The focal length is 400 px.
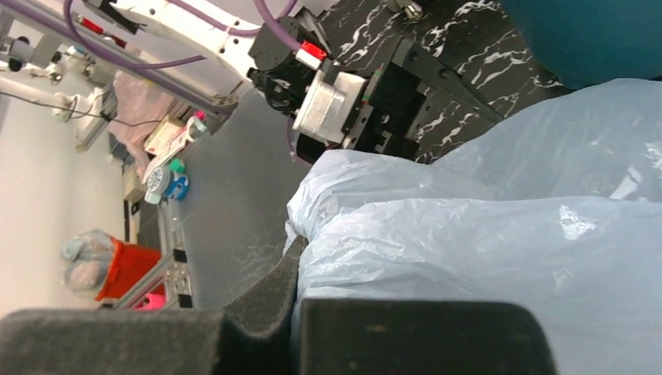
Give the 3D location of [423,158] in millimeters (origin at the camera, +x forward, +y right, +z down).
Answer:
(557, 129, -41)

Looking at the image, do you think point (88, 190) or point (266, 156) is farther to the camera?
point (88, 190)

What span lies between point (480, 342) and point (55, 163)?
10.390 ft

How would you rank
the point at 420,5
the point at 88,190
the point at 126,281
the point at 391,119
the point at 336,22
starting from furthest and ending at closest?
the point at 88,190
the point at 126,281
the point at 336,22
the point at 420,5
the point at 391,119

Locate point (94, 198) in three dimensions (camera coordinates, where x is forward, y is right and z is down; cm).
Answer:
(267.5, -159.7, 7.5)

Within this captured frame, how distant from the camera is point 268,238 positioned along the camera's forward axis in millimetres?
711

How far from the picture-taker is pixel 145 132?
40.54 inches

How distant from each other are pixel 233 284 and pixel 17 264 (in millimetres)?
1960

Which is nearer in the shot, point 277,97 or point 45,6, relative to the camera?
point 277,97

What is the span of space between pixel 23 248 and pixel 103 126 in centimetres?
128.6

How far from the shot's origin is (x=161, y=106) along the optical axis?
101.8 cm

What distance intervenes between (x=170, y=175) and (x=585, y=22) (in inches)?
33.01

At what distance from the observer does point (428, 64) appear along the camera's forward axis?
327 millimetres

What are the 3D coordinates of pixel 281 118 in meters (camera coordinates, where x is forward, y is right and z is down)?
(0.791, -0.099, -0.136)

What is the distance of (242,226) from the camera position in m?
0.77

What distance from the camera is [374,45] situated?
68.8cm

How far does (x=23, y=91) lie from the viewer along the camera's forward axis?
1.17 metres

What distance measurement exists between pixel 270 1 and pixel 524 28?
1.889ft

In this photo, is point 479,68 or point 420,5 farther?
point 420,5

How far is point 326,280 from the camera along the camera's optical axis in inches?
3.79

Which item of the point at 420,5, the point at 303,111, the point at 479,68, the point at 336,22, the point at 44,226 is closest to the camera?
the point at 303,111

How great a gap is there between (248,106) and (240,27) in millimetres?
439

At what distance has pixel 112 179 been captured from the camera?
2903 mm
